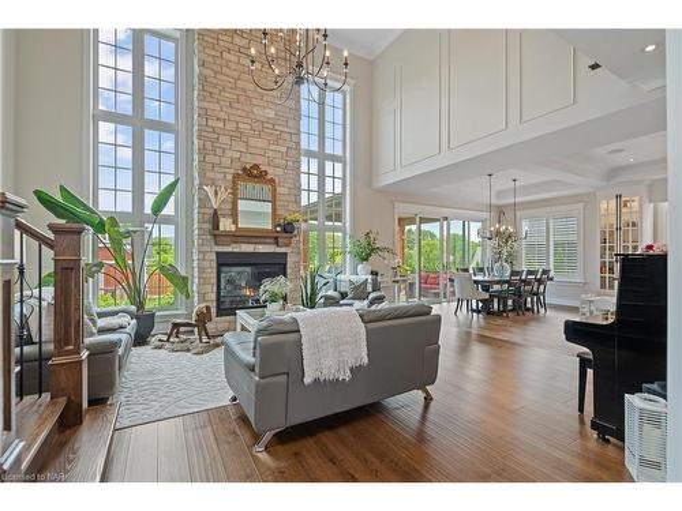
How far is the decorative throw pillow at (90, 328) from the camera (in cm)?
296.7
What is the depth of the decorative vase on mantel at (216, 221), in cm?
557.6
